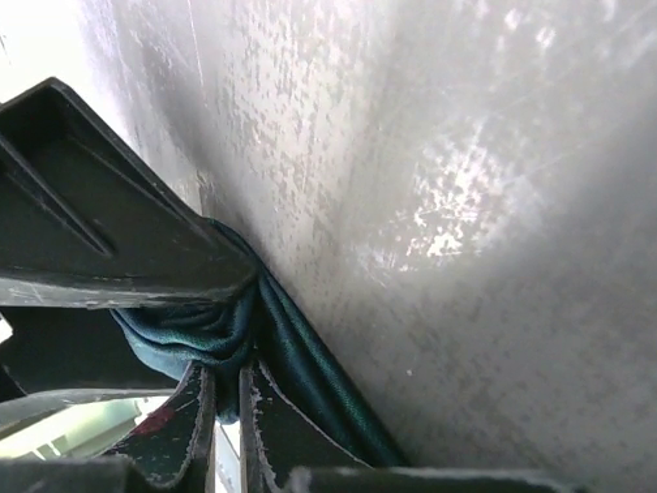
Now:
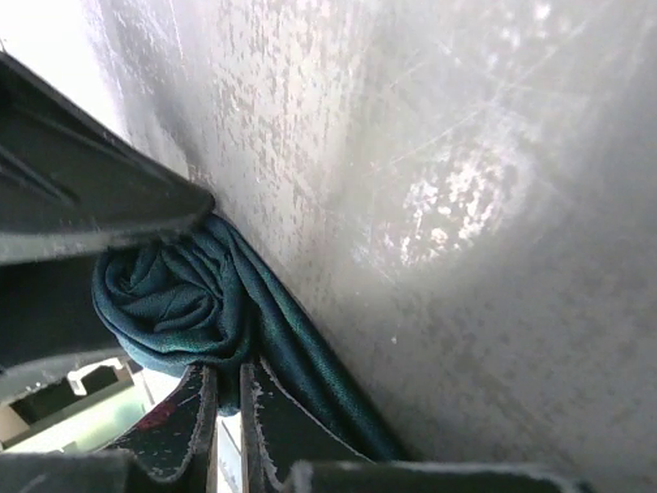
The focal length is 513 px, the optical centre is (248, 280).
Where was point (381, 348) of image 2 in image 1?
[395, 378]
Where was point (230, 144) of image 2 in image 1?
[248, 171]
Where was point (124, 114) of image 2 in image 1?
[134, 126]
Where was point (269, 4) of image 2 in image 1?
[299, 53]
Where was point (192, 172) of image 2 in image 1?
[204, 191]
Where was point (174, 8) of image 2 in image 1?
[196, 39]
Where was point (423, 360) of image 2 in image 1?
[437, 394]
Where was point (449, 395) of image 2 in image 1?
[462, 428]
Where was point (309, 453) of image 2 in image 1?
on the gripper
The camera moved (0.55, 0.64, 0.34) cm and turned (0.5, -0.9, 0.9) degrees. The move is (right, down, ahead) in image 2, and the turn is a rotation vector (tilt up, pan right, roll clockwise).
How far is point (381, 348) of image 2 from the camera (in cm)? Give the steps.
Same point in image 1: (395, 378)
Lens distortion: small
Corrected for the turn = (395, 378) rotated by (-0.5, 0.9, -0.9) degrees = (406, 381)
Parallax in y = 381 - 348 = 33 px
Pixels from centre = 381 - 280 = 101 px
Depth = (focal length * move down - pixels from centre * move ahead) / parallax = (513 * 0.64 - 101 * 0.34) / 33 = (328.32 - 34.34) / 33 = 293.98 / 33 = 8.9 cm
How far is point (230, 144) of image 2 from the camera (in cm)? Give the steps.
Same point in image 1: (248, 171)
Lens distortion: small
Corrected for the turn = (248, 171) rotated by (-0.5, 0.9, -0.9) degrees = (254, 176)
Parallax in y = 176 - 144 = 32 px
Pixels from centre = 176 - 280 = -104 px
Depth = (focal length * move down - pixels from centre * move ahead) / parallax = (513 * 0.64 - (-104) * 0.34) / 32 = (328.32 - (-35.36)) / 32 = 363.68 / 32 = 11.4 cm
